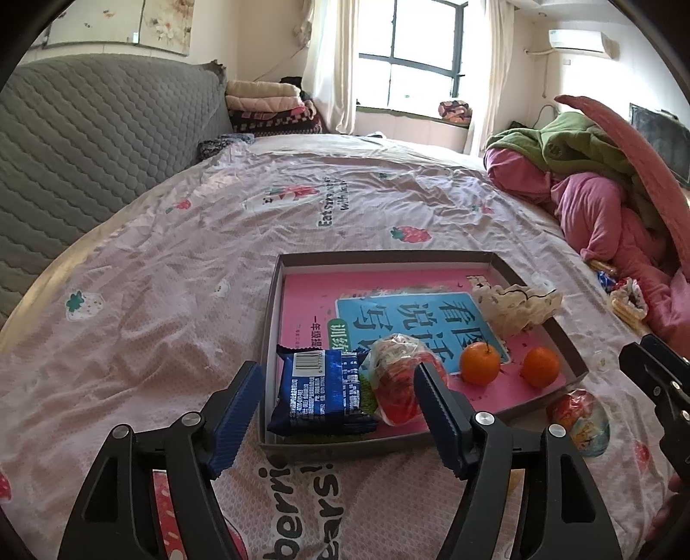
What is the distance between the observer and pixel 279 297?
27.9cm

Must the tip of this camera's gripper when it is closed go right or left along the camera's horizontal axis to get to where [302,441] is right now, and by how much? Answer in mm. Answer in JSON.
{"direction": "left", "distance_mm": 25}

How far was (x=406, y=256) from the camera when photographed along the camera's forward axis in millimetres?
334

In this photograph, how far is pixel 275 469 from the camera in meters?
0.151

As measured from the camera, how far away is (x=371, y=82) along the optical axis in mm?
2470

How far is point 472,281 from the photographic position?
0.328 metres

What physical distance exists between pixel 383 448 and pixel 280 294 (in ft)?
0.631

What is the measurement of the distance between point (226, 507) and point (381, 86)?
3.661 m

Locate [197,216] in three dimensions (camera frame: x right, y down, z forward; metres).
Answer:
(-0.269, -0.149, 0.433)

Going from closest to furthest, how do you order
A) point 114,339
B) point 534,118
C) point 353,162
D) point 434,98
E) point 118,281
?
point 114,339, point 118,281, point 353,162, point 534,118, point 434,98

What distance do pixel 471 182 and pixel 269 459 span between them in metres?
0.853

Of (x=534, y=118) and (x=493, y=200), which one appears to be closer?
(x=493, y=200)

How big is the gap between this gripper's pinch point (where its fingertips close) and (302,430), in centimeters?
5.6

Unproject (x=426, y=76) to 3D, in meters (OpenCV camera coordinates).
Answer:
(1.085, -2.785, 2.393)

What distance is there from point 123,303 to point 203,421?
0.965 ft

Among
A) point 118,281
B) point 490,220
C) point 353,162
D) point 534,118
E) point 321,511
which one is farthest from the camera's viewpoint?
point 534,118

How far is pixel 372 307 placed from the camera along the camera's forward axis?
0.939 ft

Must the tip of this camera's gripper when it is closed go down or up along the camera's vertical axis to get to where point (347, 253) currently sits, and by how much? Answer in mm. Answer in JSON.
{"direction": "up", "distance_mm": 87}

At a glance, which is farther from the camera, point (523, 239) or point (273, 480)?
point (523, 239)

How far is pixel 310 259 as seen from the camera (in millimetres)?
321

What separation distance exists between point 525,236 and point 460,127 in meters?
2.719

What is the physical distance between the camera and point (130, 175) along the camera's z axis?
566 mm

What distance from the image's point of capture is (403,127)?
2350mm

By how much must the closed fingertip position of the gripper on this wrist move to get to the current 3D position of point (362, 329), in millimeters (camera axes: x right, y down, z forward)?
(22, -1, 130)

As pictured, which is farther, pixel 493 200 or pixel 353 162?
pixel 353 162

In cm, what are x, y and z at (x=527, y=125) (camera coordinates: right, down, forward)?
(227.1, -207.4, 212.9)

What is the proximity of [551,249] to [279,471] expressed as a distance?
22.98 inches
